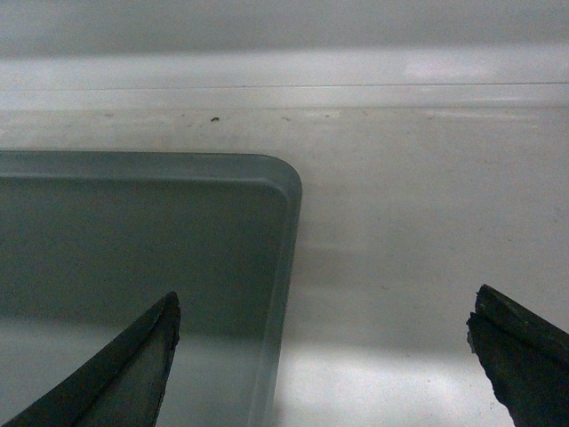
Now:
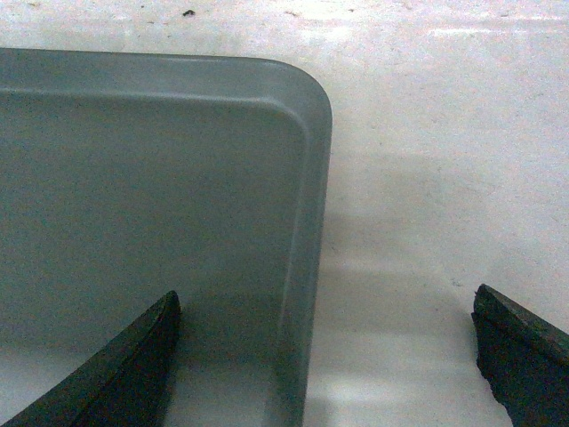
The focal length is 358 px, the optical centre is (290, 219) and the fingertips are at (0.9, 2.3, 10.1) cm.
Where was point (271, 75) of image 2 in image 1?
[264, 164]
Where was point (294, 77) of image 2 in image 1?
[279, 166]
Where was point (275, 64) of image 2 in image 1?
[266, 157]
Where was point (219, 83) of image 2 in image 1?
[228, 169]
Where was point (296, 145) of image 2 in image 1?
[280, 207]
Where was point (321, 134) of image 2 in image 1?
[296, 200]
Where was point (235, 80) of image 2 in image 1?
[239, 168]
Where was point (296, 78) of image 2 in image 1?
[281, 166]
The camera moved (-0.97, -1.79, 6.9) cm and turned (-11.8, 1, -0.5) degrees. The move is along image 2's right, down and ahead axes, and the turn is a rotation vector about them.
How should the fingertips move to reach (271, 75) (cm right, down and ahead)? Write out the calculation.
Match in image 1: (264, 164)
Lens distortion: small, but the shift is too small to rely on once the turn is undone
Depth: about 14.5 cm
Right of the camera = (x - centre x) * depth / focal length = (271 - 290) * 14.5 / 358 = -0.8 cm
Down from the camera = (y - centre y) * depth / focal length = (75 - 219) * 14.5 / 358 = -5.8 cm
From the fingertips = (right, down, depth) - fingertips = (-0.8, -5.8, 14.5) - (0.9, 2.3, 10.1) = (-1.7, -8.1, 4.4) cm
Is that point where the fingertips would close? no
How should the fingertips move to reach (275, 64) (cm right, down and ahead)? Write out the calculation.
Match in image 1: (266, 157)
Lens distortion: small, but the shift is too small to rely on once the turn is undone
Depth: about 14.4 cm
Right of the camera = (x - centre x) * depth / focal length = (275 - 290) * 14.4 / 358 = -0.6 cm
Down from the camera = (y - centre y) * depth / focal length = (64 - 219) * 14.4 / 358 = -6.2 cm
From the fingertips = (right, down, depth) - fingertips = (-0.6, -6.2, 14.4) - (0.9, 2.3, 10.1) = (-1.5, -8.5, 4.3) cm
Is that point where the fingertips would close? no
